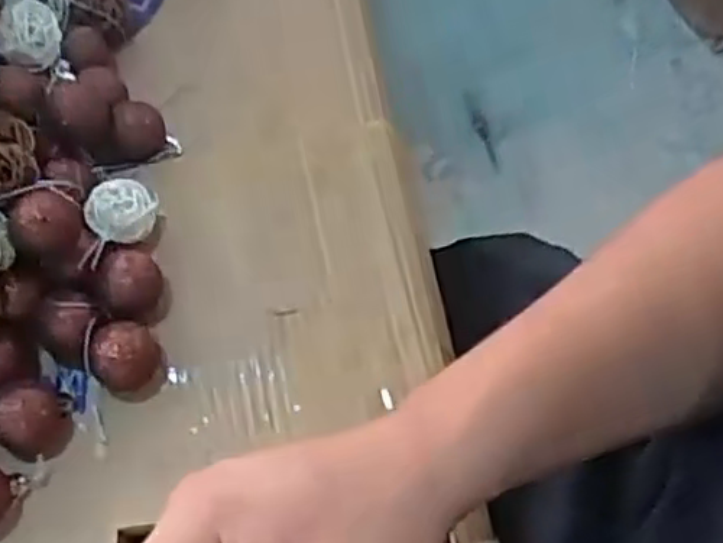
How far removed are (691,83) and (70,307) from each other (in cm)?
123.5

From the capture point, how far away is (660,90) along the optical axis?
148.8 cm

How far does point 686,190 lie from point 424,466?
0.649 feet

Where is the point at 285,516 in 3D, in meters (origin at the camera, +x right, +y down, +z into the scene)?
(-0.024, 0.076, 0.292)

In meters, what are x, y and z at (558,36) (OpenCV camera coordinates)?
(0.330, -0.392, 1.572)

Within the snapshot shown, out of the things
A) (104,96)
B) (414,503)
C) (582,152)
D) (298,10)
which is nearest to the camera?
(414,503)

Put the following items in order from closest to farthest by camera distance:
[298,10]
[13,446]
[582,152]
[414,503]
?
[414,503] < [13,446] < [298,10] < [582,152]

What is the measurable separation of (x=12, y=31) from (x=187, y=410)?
252 millimetres

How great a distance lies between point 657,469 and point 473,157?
3.528 ft

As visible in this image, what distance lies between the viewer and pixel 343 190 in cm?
59.0

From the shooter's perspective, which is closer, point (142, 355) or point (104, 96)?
point (142, 355)

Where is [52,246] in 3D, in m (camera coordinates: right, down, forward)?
(-0.170, -0.014, 0.513)

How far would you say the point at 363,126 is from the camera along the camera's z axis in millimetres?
606

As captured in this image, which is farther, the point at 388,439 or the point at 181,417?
the point at 181,417

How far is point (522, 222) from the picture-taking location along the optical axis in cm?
141.1

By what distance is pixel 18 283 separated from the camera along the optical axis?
20.25 inches

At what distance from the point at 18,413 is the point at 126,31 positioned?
27.7cm

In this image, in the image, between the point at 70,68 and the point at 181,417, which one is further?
the point at 70,68

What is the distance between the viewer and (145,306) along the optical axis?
1.721ft

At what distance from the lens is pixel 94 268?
510 mm

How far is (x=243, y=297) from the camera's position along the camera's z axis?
0.541 m

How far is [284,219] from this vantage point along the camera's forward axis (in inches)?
23.10

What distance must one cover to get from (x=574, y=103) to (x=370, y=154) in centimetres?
96.7
